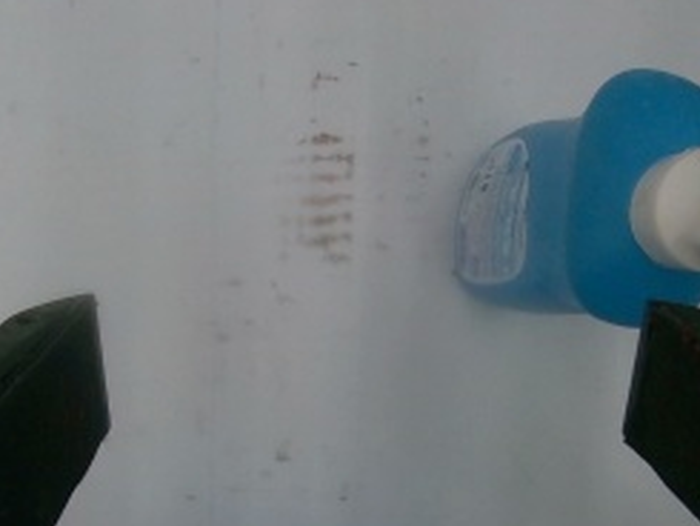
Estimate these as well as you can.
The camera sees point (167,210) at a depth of 13in.
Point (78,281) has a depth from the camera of 13in.
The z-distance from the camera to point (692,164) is 6in.
